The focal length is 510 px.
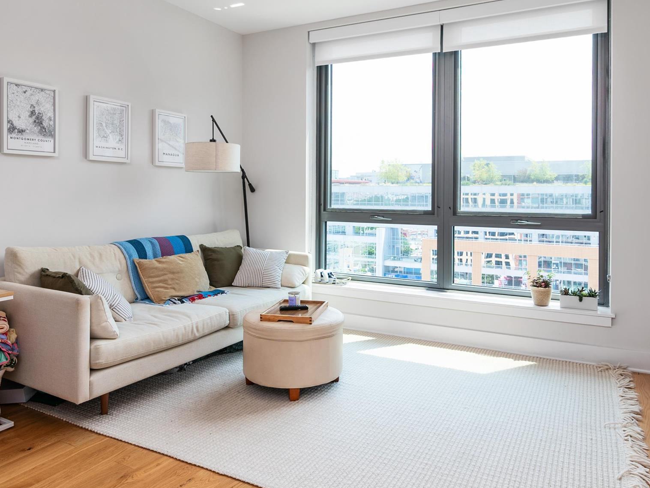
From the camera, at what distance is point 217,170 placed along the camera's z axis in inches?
151

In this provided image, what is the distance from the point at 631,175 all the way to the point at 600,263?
71 cm

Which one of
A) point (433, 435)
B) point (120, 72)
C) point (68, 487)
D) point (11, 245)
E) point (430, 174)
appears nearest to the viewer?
point (68, 487)

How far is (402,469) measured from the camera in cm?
226

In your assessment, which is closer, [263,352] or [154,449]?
[154,449]

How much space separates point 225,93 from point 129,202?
5.14 feet

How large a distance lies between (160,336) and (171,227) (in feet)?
5.15

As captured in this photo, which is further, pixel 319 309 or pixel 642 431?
pixel 319 309

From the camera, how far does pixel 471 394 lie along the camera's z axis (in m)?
3.10

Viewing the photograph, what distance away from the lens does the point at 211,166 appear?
12.4 feet

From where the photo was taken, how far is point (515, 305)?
12.8 feet

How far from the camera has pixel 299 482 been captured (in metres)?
2.16

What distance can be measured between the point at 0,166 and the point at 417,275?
3298 mm

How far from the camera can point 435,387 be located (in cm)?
322

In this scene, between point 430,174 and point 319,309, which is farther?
point 430,174

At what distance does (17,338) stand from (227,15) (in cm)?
314

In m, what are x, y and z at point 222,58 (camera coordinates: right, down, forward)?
(-0.98, -1.78, 4.76)

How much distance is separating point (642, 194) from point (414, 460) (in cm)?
253

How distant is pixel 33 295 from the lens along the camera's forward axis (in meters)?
2.67

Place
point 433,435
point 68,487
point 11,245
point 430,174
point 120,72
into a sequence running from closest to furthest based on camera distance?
point 68,487 → point 433,435 → point 11,245 → point 120,72 → point 430,174

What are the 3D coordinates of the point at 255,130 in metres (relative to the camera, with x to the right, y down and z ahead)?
(-0.70, -1.14, 5.02)

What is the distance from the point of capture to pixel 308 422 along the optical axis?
8.90 ft

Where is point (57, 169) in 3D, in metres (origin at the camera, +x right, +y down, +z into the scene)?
(-1.78, -0.50, 3.34)
